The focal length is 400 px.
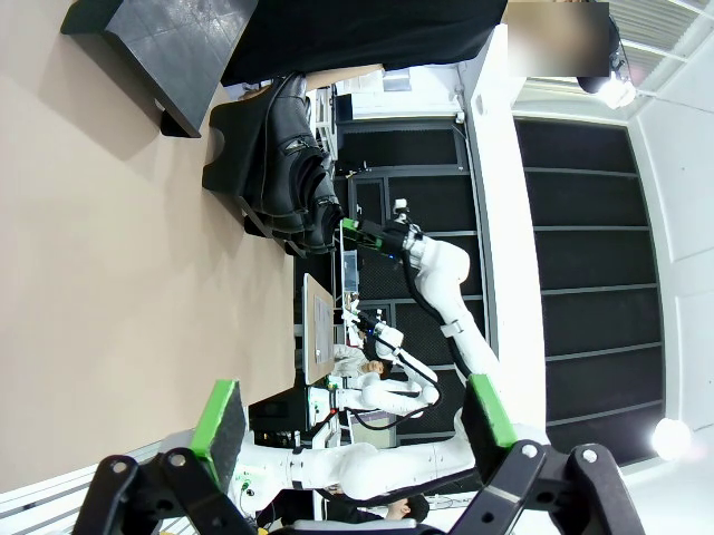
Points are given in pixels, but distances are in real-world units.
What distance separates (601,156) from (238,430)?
5532mm

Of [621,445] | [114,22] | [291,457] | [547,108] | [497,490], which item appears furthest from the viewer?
[547,108]

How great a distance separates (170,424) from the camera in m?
0.46

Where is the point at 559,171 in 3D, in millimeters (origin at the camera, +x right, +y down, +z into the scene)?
(2490, -1259, 4422)

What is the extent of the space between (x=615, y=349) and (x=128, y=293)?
4.88 metres

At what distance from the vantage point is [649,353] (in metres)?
3.86

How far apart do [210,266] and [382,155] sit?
15.697ft

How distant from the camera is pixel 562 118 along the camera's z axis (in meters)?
4.53

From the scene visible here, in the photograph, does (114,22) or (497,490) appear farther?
(114,22)

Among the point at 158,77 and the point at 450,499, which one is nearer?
the point at 158,77

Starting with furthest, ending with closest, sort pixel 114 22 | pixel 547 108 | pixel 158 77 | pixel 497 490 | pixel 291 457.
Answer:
pixel 547 108, pixel 291 457, pixel 158 77, pixel 114 22, pixel 497 490

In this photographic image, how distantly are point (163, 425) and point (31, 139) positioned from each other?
361 mm

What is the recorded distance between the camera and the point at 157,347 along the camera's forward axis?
45.2cm

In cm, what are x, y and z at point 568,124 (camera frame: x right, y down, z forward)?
(276.5, -194.9, 452.5)

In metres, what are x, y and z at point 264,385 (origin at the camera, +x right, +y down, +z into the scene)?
(-0.212, 0.259, 0.900)

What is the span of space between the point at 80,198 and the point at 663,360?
5409 mm

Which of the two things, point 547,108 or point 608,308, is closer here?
point 608,308

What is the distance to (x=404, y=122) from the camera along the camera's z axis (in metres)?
5.17

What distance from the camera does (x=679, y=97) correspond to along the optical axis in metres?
3.08

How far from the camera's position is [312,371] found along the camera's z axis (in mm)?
2094

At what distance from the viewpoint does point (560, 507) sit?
0.10m

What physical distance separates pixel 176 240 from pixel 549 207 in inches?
183.37

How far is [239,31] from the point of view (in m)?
0.47
